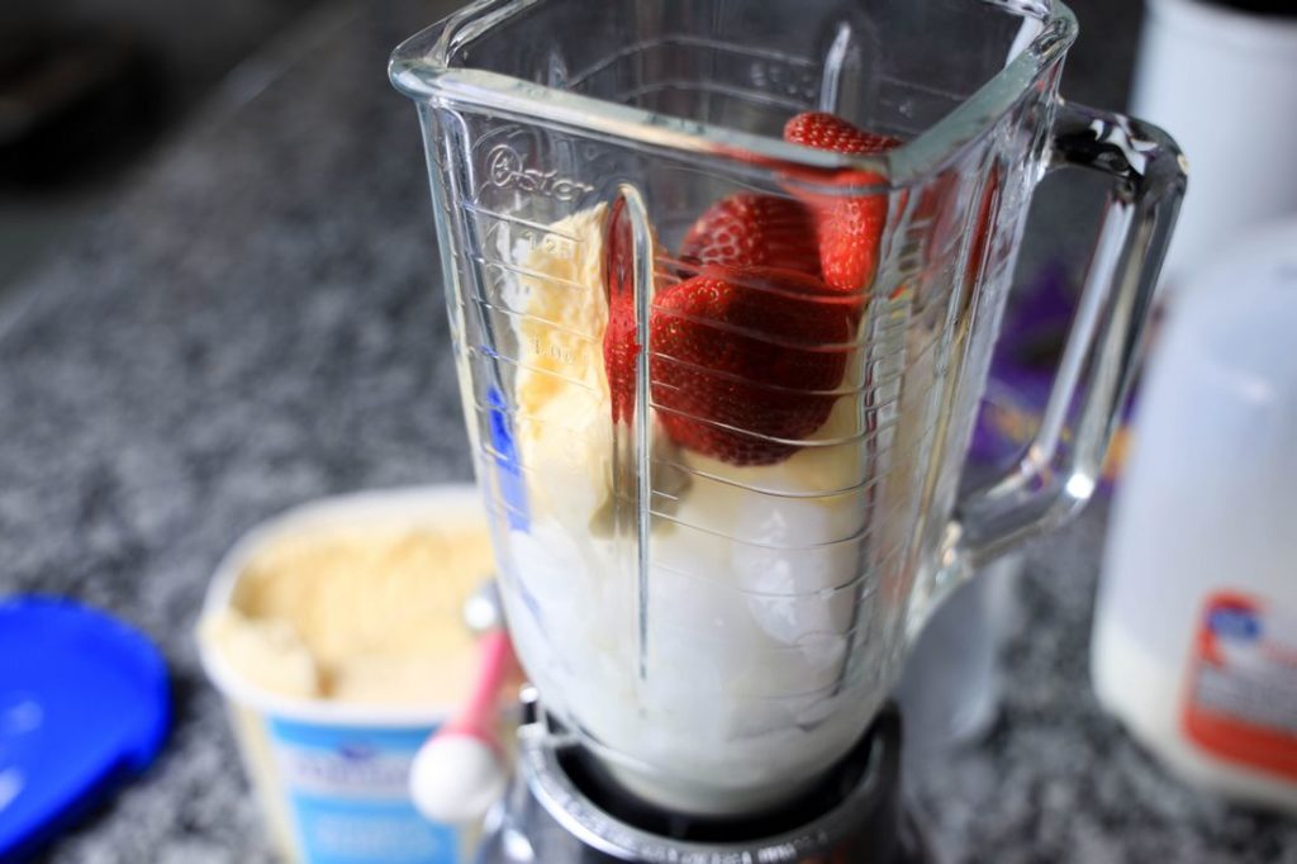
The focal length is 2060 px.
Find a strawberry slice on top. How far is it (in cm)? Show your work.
Pixel: (747, 361)
Opposite edges: (666, 431), (830, 290)
Size in pixels = sqrt((830 - 666)^2 + (431 - 290)^2) = 216 px
True size: about 4.5 cm
Depth = focal length * true size / size in pixels = 2060 * 4.5 / 216 = 42.9 cm
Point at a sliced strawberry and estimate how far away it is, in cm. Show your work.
Pixel: (618, 316)
Opposite edges: (618, 199), (622, 419)
Size in pixels = sqrt((622 - 618)^2 + (419 - 199)^2) = 220 px
True size: about 4.7 cm
Depth = focal length * true size / size in pixels = 2060 * 4.7 / 220 = 44.0 cm
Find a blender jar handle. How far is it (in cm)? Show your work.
Pixel: (1089, 335)
Opposite edges: (941, 592), (1148, 124)
Size in pixels = sqrt((1148 - 941)^2 + (592 - 124)^2) = 512 px
True size: about 12.7 cm
Depth = focal length * true size / size in pixels = 2060 * 12.7 / 512 = 51.1 cm
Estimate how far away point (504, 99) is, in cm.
41.2
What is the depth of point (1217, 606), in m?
0.645
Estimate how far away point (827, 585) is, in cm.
46.4
